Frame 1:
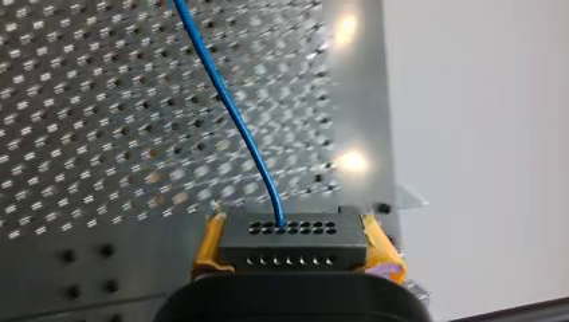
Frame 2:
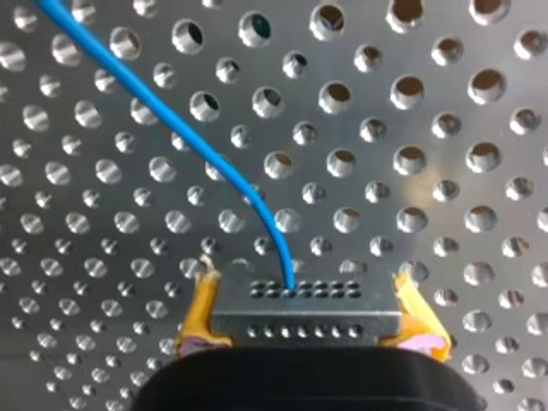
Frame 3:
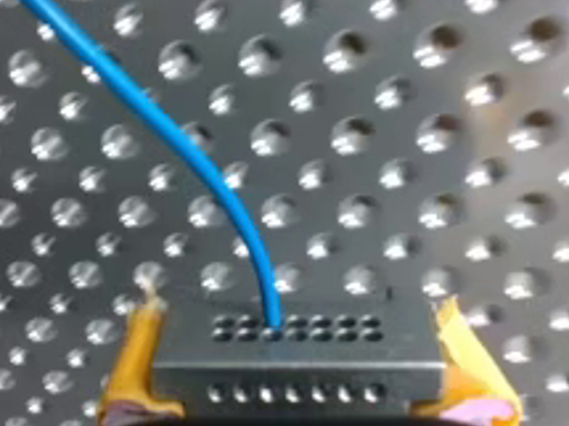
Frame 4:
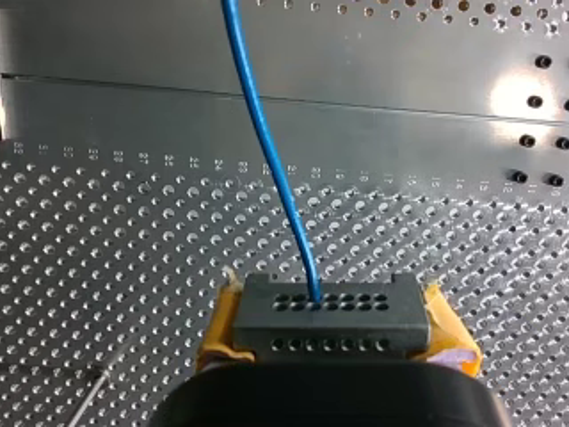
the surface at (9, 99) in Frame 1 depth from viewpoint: 32.0 cm
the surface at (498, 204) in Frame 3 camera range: 18.8 cm
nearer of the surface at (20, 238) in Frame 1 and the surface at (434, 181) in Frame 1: the surface at (20, 238) in Frame 1
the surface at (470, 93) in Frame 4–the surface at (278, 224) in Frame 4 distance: 18.7 cm
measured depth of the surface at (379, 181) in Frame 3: 19.2 cm
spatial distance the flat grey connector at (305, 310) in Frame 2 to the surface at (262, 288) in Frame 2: 1.6 cm
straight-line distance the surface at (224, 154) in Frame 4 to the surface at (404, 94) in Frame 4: 15.1 cm
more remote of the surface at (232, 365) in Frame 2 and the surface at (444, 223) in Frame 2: the surface at (444, 223) in Frame 2
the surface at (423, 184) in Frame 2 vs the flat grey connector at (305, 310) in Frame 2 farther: the surface at (423, 184) in Frame 2
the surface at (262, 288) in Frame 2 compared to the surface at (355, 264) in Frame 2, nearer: the surface at (262, 288) in Frame 2
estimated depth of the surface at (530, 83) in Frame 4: 40.9 cm
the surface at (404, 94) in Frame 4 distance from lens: 41.7 cm
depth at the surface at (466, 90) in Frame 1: 40.3 cm
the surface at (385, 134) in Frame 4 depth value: 42.7 cm
